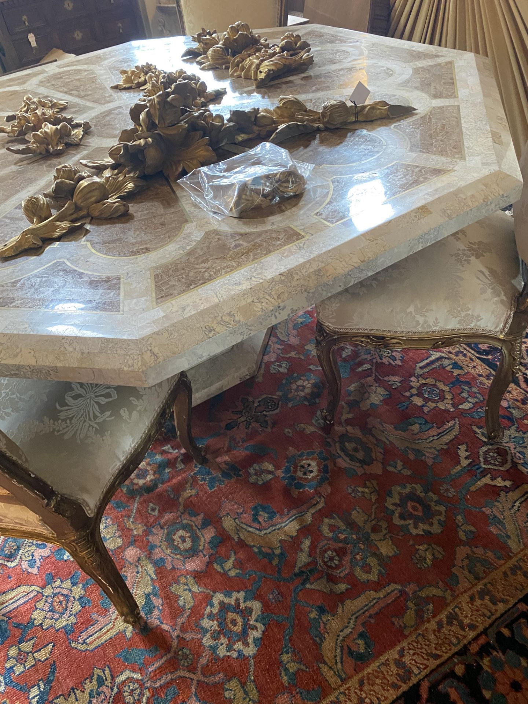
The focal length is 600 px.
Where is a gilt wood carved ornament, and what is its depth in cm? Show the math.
Location: (250, 52)
Edge pixels: (187, 48), (312, 60)
Apparent size = sqrt((312 - 187)^2 + (60 - 48)^2) = 126 px
Actual size ≈ 43.5 cm
Depth = focal length * actual size / apparent size = 600 * 43.5 / 126 = 207.1 cm
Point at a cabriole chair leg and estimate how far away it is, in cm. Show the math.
Location: (501, 385)
Edge pixels: (488, 437), (517, 337)
Apparent size = sqrt((517 - 488)^2 + (437 - 337)^2) = 104 px
Actual size ≈ 27.8 cm
Depth = focal length * actual size / apparent size = 600 * 27.8 / 104 = 160.4 cm
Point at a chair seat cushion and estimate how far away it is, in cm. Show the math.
Location: (438, 288)
Edge pixels: (322, 323), (518, 261)
Apparent size = sqrt((518 - 322)^2 + (323 - 261)^2) = 206 px
Actual size ≈ 51.5 cm
Depth = focal length * actual size / apparent size = 600 * 51.5 / 206 = 150.0 cm
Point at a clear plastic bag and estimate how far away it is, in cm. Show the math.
Location: (247, 182)
Edge pixels: (189, 193), (312, 167)
Apparent size = sqrt((312 - 189)^2 + (193 - 167)^2) = 126 px
Actual size ≈ 27.8 cm
Depth = focal length * actual size / apparent size = 600 * 27.8 / 126 = 132.4 cm
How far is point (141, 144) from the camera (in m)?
1.394
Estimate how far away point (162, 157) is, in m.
1.440
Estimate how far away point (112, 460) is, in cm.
126.1
